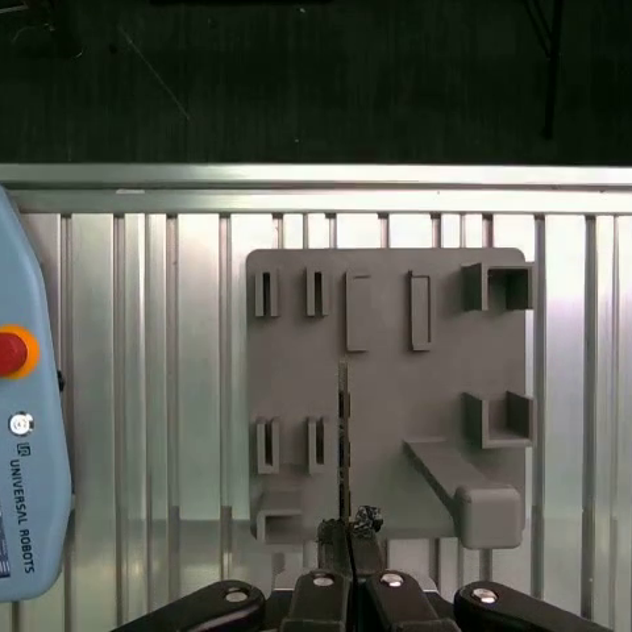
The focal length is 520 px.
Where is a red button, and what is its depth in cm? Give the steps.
Pixel: (1, 352)
Edges: (1, 332), (1, 375)
Span in pixels = 375 − 332 = 43 px
Physical span ≈ 2.8 cm
Distance = focal length × physical span / span in pixels = 520 × 2.8 / 43 = 33.9 cm
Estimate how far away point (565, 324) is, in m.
0.395
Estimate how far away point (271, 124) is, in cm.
120.0
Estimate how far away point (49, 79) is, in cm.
119.0
